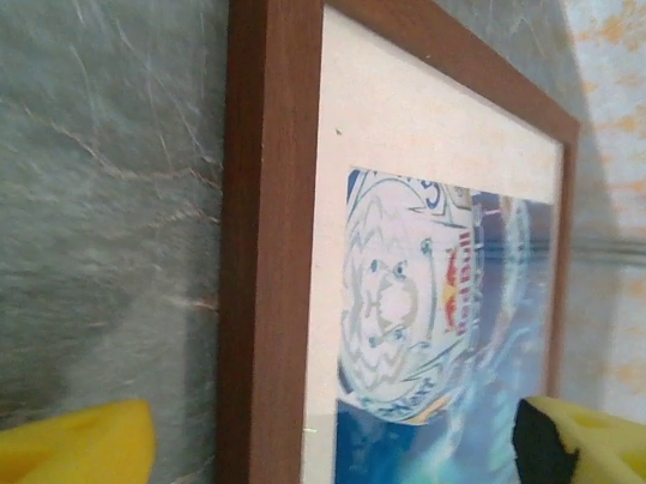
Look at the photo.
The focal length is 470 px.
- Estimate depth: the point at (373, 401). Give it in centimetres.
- 17.9 cm
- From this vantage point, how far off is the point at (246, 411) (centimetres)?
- 12.5 cm
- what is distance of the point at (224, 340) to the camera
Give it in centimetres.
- 12.9 cm
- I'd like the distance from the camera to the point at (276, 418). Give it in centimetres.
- 13.1 cm
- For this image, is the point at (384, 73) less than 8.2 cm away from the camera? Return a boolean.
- false
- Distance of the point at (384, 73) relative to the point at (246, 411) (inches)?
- 4.9 in
